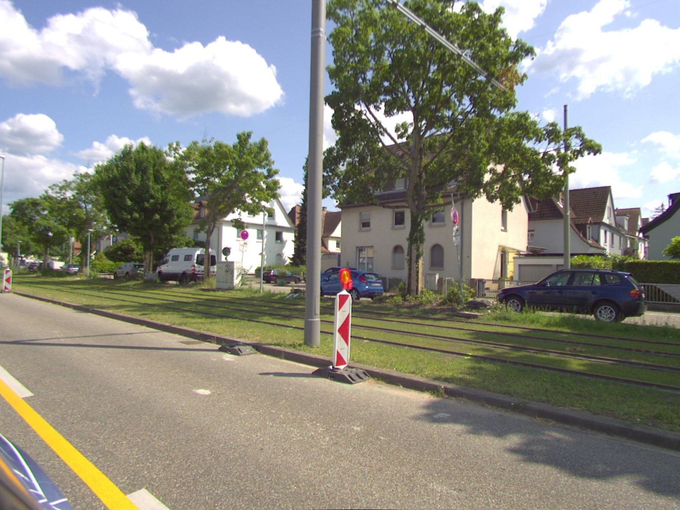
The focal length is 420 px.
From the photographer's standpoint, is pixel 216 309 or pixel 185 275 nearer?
pixel 216 309

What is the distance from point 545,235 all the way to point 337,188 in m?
28.3

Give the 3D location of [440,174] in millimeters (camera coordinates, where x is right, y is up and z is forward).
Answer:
(3915, 3031, 16302)

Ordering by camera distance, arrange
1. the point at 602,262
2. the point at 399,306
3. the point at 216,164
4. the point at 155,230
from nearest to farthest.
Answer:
the point at 399,306 < the point at 602,262 < the point at 216,164 < the point at 155,230

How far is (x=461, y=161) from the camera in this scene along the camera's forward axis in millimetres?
16265

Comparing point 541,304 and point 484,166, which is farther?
point 484,166

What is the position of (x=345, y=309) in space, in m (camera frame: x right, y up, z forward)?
(0.09, -0.78, 6.26)

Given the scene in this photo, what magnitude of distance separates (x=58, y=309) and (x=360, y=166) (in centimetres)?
1227

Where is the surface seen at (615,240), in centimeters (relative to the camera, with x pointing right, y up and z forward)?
(3058, 155, 4560)

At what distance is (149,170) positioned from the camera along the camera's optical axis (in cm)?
3380

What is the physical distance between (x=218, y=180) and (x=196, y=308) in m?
17.2

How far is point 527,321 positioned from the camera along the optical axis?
39.9 ft

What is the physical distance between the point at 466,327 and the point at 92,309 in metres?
11.9

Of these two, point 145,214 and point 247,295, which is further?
point 145,214

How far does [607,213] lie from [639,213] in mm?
20844

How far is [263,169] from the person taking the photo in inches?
1161

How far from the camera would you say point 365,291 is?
63.0 feet

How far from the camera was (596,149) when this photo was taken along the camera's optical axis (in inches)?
508

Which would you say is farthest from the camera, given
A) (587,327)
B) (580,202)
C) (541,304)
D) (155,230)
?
(580,202)

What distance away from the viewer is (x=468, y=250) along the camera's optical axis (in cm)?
2775

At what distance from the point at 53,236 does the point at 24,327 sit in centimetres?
5551

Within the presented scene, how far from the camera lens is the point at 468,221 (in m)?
27.8

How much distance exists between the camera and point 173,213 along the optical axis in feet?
108
